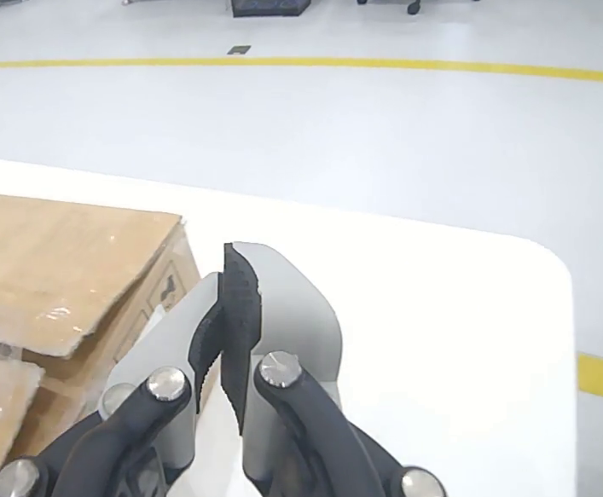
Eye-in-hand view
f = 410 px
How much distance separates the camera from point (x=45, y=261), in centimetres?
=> 21.9 cm.
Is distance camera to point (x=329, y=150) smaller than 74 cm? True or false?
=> False.
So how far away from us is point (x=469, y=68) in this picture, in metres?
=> 1.991 m.
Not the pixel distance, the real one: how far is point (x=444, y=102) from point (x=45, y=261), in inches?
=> 72.3 in.
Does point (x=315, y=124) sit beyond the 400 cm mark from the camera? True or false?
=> False.
